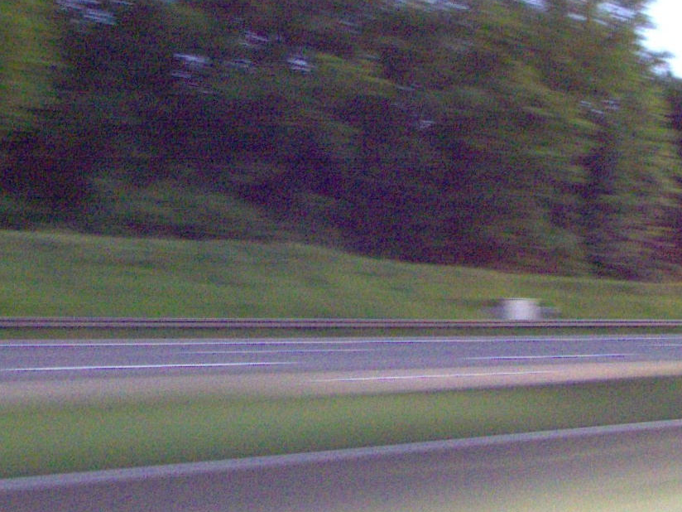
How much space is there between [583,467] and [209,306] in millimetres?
27875

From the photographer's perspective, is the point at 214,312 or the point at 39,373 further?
the point at 214,312

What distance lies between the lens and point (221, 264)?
35.6 m

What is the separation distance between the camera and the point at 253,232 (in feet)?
140

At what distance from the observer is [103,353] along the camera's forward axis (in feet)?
67.9

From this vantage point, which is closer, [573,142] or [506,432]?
[506,432]

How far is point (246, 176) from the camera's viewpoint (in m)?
43.0

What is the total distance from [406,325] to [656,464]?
29.5 metres

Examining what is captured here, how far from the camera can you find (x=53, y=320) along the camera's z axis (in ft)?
87.3

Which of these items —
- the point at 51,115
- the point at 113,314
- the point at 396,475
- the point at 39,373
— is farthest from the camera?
the point at 51,115

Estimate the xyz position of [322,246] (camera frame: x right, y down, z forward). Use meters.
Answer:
(-1.06, -0.50, 45.49)

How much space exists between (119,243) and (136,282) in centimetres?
364

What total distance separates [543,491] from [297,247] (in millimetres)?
34852

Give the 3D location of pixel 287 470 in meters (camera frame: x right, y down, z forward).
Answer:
(-0.22, 0.86, 3.35)

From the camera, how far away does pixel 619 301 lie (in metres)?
45.7

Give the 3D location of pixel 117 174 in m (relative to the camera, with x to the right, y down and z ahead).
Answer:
(-11.44, -3.97, 41.65)

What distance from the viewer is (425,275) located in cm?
4173

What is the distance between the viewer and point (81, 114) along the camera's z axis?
1685 inches

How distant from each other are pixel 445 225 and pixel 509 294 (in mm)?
7369

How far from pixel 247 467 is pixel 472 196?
148 ft

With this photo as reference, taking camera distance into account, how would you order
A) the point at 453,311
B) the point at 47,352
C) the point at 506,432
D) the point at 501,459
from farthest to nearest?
the point at 453,311, the point at 47,352, the point at 506,432, the point at 501,459

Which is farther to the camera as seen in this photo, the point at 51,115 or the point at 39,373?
the point at 51,115

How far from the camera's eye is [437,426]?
13.4 ft
